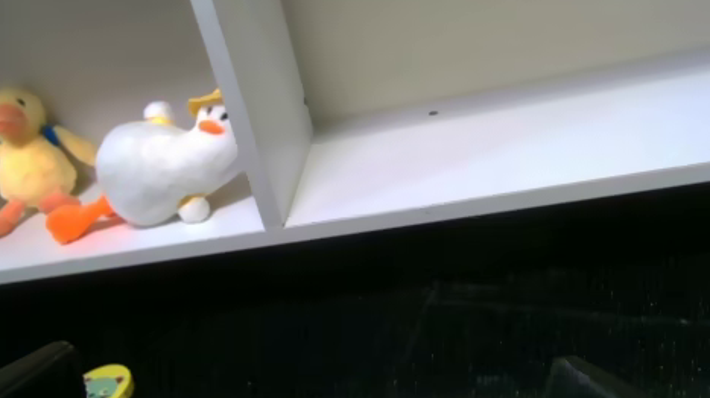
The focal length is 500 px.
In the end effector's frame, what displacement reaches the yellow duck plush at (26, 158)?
It's 26.6 centimetres to the left, 9.9 centimetres down and 32.6 centimetres forward in the gripper's frame.
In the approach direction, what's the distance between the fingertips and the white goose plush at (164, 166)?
The white goose plush at (164, 166): 23.7 centimetres.
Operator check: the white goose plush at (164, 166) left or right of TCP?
I'm going with left.
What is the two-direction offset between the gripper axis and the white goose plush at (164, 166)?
To line the gripper up with the white goose plush at (164, 166) in its own frame, it should move 11.1 centimetres to the left and 6.5 centimetres down.
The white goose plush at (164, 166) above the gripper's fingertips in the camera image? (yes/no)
Yes.
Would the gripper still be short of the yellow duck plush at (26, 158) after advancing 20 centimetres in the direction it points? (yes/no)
yes
